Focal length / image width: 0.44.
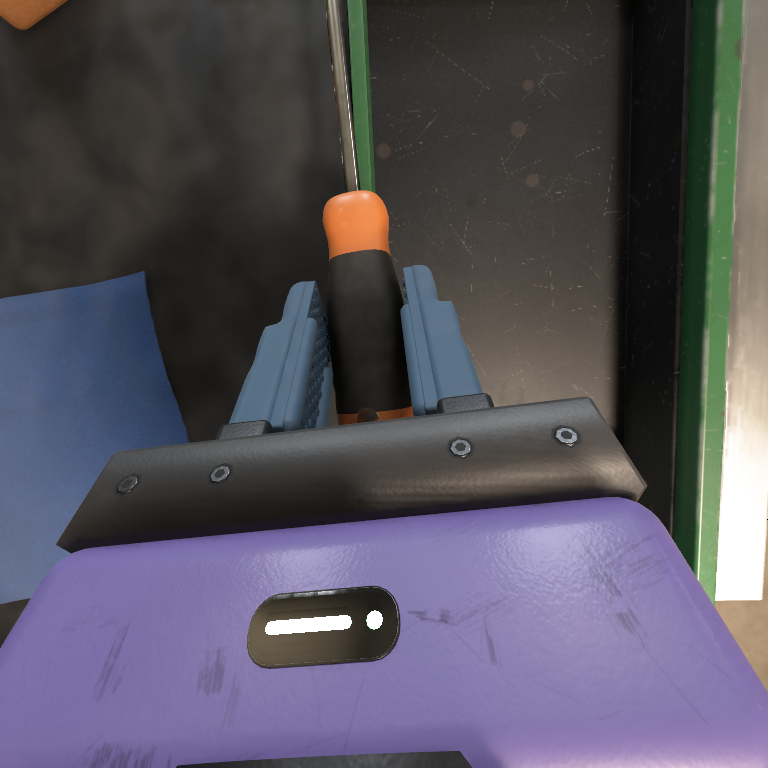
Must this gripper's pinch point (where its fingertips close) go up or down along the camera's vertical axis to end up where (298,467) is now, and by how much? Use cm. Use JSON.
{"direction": "down", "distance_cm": 4.8}

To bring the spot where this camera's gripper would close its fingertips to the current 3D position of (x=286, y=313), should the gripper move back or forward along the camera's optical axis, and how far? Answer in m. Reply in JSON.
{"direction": "back", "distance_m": 0.024}

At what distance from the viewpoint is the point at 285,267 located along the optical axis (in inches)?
8.67

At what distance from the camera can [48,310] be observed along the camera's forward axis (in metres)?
0.231

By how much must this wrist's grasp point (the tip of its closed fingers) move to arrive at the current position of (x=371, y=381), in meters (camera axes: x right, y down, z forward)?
(0.003, 0.032, -0.014)

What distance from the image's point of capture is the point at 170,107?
0.703ft

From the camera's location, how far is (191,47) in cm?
21.0

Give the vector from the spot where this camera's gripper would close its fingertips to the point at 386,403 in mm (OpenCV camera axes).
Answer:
(9, 40, -14)

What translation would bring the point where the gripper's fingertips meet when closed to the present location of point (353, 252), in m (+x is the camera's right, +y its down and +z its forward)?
(-0.004, -0.017, -0.011)

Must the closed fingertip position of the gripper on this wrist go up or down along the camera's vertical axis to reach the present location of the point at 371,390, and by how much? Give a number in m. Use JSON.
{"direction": "down", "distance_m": 0.035}

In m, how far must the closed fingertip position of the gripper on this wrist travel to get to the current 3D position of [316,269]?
0.085

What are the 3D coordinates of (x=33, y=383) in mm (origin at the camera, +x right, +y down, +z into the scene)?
(-229, 0, 237)

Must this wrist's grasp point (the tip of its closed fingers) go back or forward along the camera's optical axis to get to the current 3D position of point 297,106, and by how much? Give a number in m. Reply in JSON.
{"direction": "forward", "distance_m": 0.060}

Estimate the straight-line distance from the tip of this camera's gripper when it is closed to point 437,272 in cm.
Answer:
19.0

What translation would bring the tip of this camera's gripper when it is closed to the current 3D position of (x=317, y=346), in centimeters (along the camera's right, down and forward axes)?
(-1.6, 1.9, -2.0)

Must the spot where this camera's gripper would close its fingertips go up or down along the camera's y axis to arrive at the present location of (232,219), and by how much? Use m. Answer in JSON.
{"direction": "up", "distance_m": 0.067}

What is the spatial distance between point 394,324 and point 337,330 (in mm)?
22

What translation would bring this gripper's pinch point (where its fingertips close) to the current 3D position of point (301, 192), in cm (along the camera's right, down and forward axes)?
(-4.1, -8.1, 6.5)

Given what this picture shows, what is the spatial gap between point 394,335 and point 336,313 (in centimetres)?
2.4

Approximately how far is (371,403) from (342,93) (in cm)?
12.4
